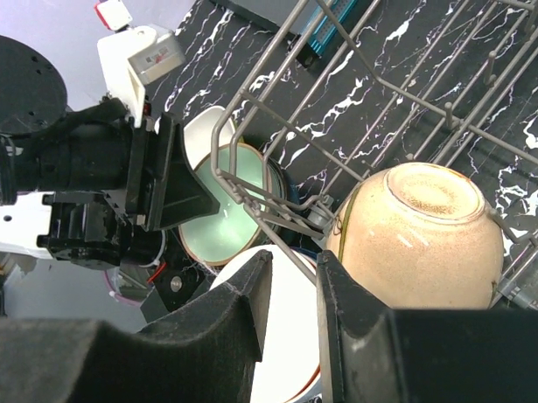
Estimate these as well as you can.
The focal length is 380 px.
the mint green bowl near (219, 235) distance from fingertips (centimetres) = 25.0
